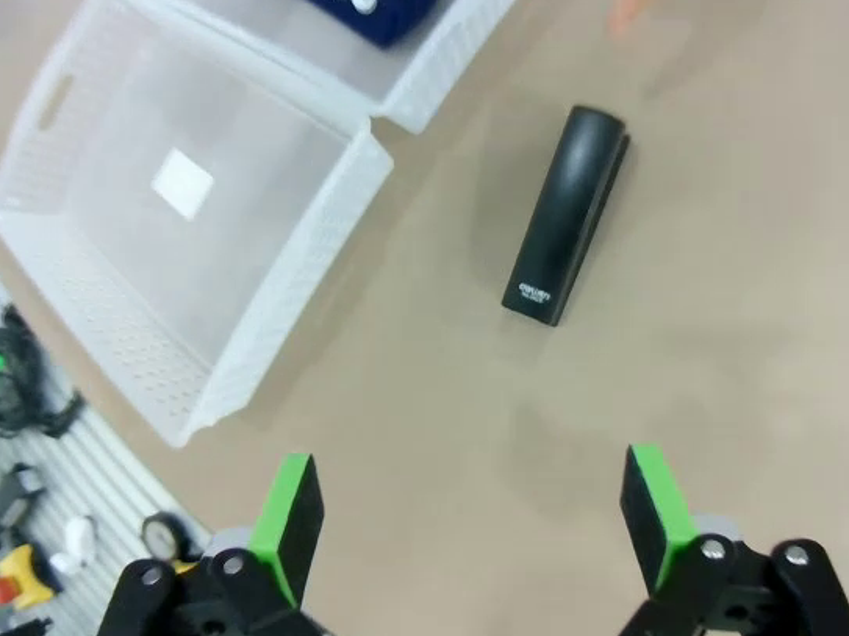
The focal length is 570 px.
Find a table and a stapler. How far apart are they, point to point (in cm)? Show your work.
Table: at (776, 307), depth ≈ 29.2 cm
Stapler: at (566, 216), depth ≈ 27.2 cm
Difference in the image plane ≈ 13.6 cm
Depth difference = 29.2 - 27.2 = 2.0 cm
Straight-line distance = √(difference in the image plane² + depth difference²) = √(13.6² + 2.0²) = 13.7 cm
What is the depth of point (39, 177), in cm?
37.4
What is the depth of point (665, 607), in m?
0.078
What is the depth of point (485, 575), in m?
0.325
